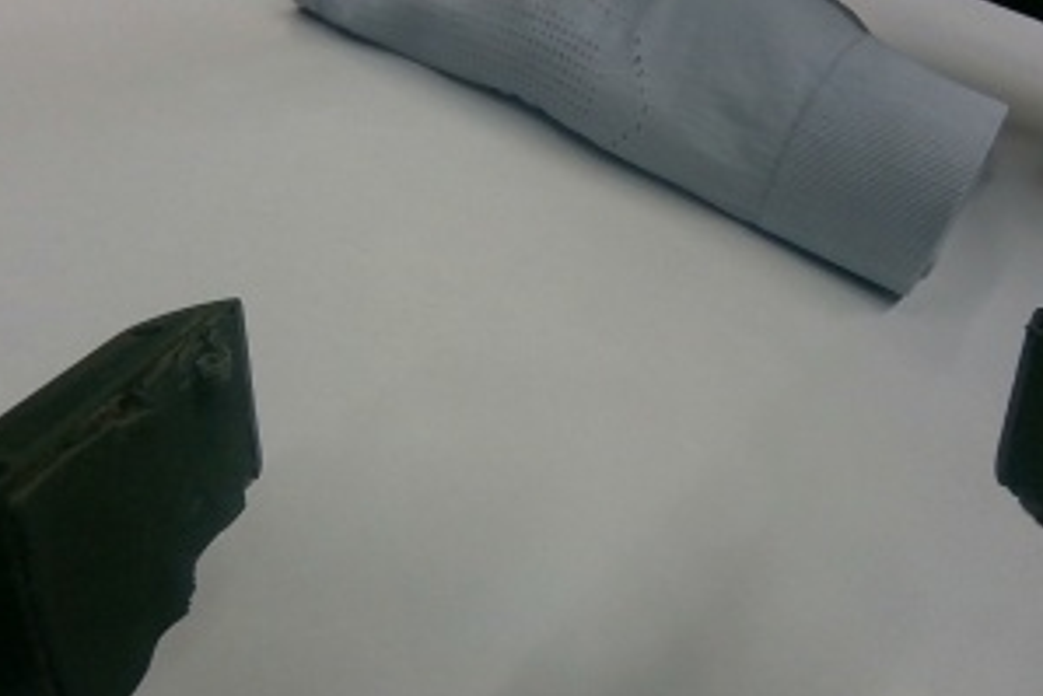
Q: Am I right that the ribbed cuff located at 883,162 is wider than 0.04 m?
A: Yes.
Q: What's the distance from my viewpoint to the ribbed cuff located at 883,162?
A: It's roughly 9.7 in from the lens.
